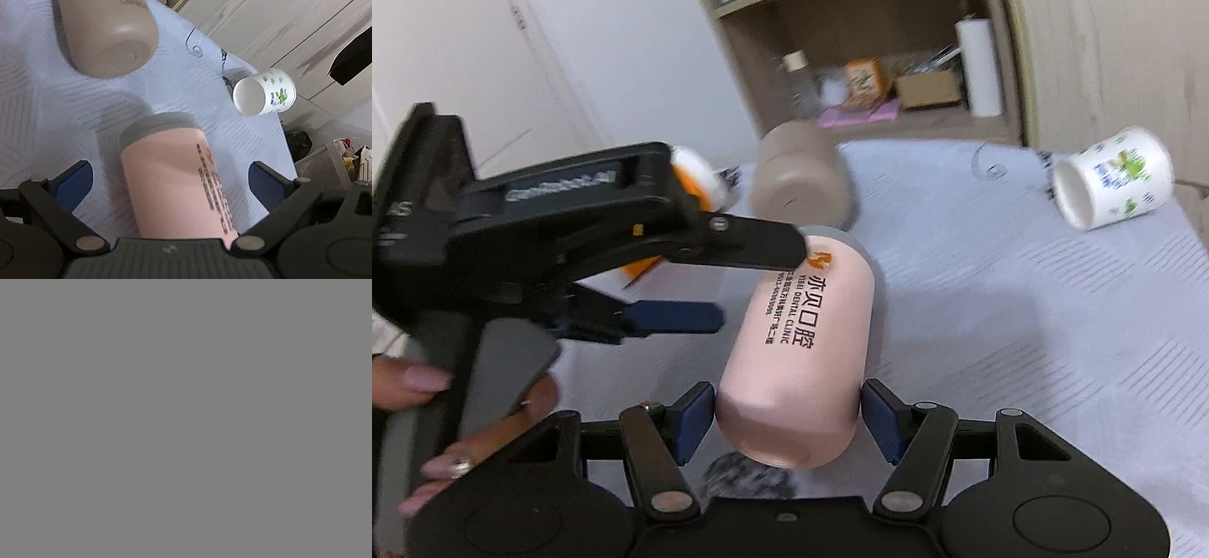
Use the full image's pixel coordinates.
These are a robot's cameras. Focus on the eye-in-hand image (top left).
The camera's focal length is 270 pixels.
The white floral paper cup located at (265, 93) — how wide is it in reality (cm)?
5.4cm.

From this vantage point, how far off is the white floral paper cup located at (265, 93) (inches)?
13.2in.

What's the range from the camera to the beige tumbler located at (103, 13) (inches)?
7.3in.

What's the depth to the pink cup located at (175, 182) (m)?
0.150m.

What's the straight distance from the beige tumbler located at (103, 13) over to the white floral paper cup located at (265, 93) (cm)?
23.4cm.

